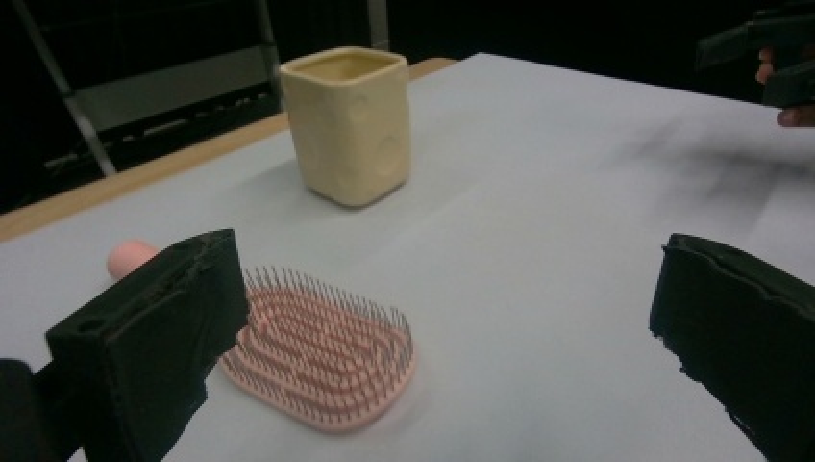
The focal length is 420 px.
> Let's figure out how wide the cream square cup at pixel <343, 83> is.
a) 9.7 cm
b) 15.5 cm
a
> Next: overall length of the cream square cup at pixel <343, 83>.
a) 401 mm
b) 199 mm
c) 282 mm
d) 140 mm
d
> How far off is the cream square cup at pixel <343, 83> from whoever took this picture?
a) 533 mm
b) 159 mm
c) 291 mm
c
